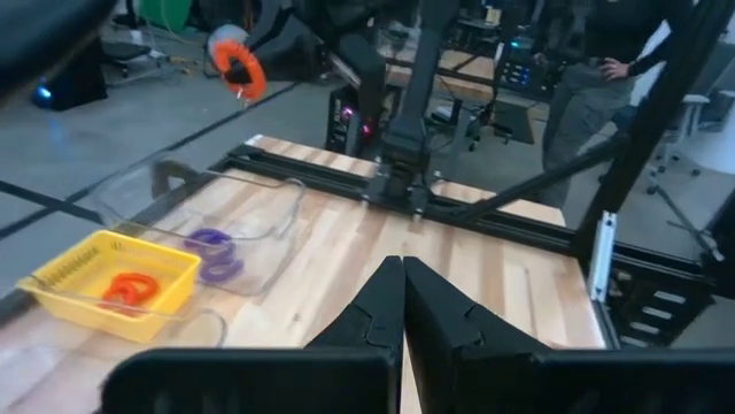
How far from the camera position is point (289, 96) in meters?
4.015

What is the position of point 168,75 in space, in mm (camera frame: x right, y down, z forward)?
(-2214, -1483, 4049)

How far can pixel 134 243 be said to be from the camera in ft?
1.598

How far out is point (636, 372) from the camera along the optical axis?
0.036 metres

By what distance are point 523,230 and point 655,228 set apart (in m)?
2.762

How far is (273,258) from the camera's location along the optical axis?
1.917 ft

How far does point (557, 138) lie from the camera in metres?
1.995

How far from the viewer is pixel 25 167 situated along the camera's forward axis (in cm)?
224.3

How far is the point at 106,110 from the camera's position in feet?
10.163

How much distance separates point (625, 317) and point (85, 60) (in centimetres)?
392.7

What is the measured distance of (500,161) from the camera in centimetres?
326.6

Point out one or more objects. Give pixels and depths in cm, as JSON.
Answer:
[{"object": "person", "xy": [597, 81], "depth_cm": 171.2}]

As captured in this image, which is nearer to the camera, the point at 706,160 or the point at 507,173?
the point at 507,173

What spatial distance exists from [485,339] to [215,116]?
3.615 meters

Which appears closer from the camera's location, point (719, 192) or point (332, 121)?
point (332, 121)

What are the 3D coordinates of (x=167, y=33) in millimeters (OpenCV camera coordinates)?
(-2688, -2338, 4880)

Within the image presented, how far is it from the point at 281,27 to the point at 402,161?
1.348ft

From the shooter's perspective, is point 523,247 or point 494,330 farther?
point 523,247
